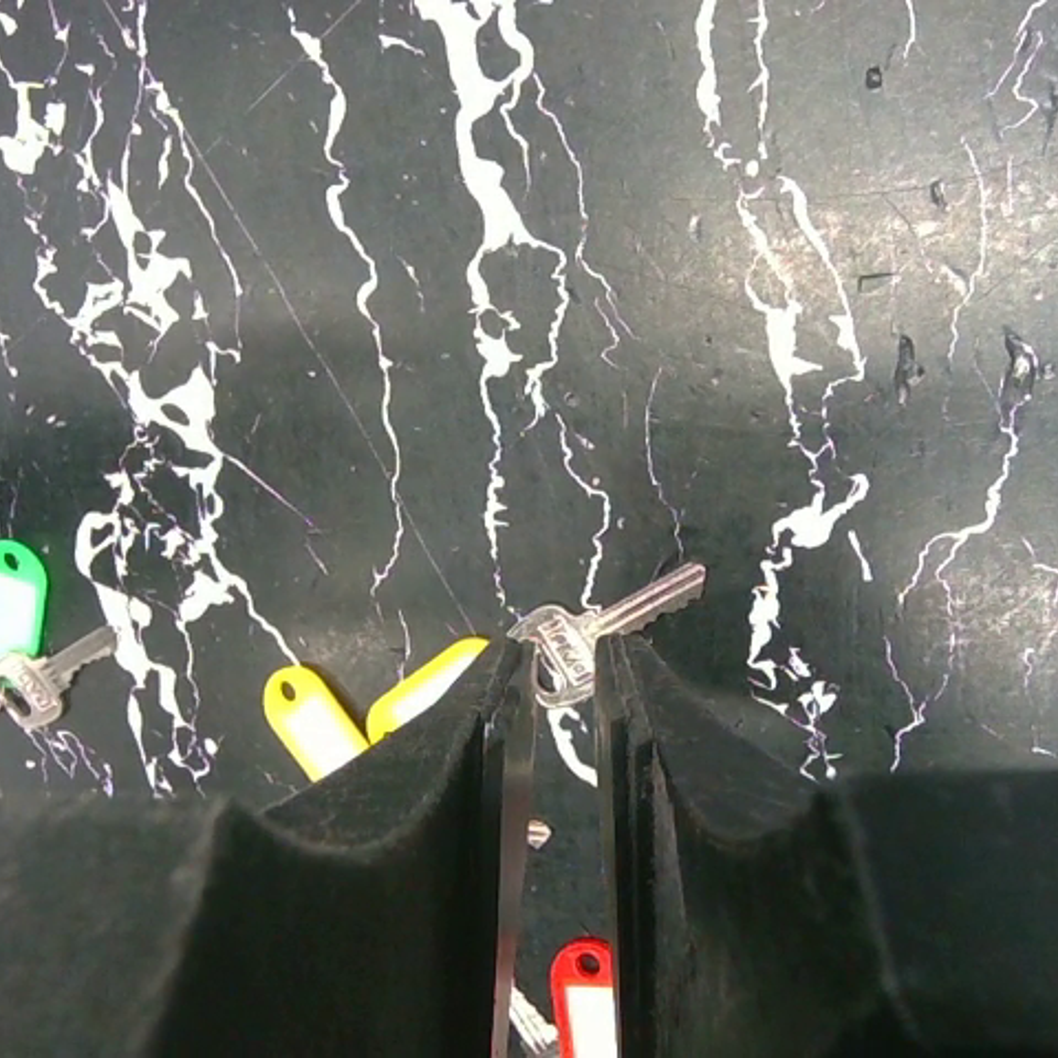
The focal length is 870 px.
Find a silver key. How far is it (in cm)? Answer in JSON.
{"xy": [565, 638], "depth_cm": 20.7}
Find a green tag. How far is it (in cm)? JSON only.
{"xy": [12, 578], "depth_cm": 25.4}
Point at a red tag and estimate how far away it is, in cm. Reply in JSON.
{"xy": [585, 997], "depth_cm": 22.3}
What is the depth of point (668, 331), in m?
0.19
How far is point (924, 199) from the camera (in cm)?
17.0
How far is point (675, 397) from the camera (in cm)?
19.1
